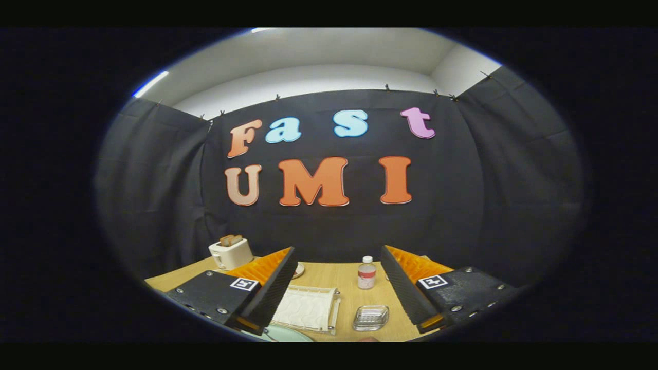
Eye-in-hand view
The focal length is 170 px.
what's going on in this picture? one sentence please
a fisheye view from a gripper with two orange and black fingers looks over a wooden table with a toaster, a small bottle and a few other items, in front of a black curtain with colourful letters spelling "fast umi".
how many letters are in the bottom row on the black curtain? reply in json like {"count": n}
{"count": 3}
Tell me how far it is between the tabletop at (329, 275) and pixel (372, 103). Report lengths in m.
around 1.04 m
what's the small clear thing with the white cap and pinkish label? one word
bottle
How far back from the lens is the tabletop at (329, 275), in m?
around 0.64 m
